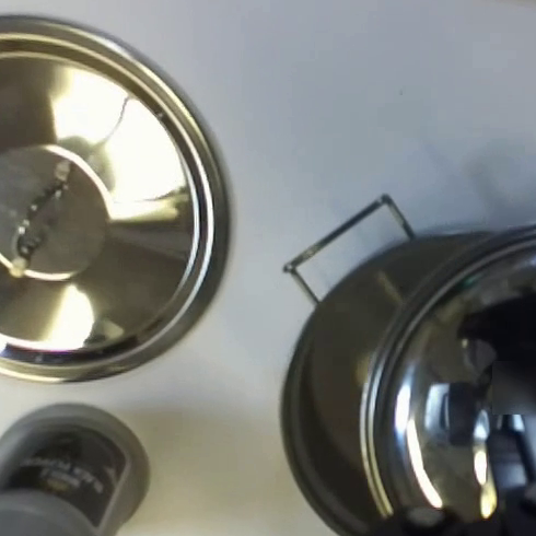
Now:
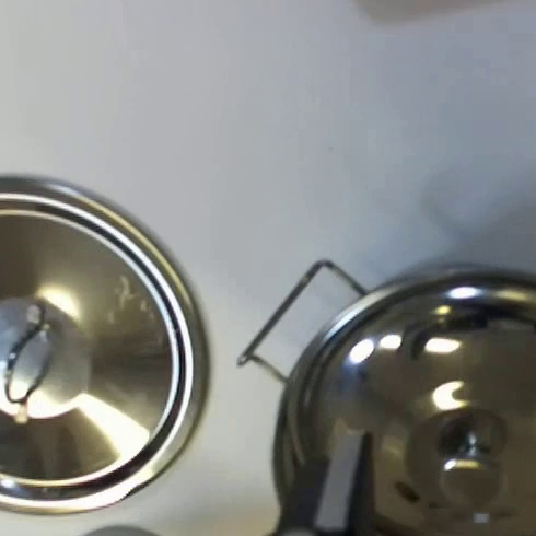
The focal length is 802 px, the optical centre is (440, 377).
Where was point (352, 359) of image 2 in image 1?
moved
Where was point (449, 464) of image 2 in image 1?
moved
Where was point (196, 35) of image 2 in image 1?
out of view
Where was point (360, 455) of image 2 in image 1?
moved
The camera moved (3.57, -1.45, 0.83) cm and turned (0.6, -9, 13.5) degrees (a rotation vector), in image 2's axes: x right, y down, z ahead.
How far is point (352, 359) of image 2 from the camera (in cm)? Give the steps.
In image 1: it moved, so can't triangulate
Depth ≈ 19.2 cm
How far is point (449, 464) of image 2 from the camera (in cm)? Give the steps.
In image 1: it moved, so can't triangulate
Depth ≈ 19.6 cm
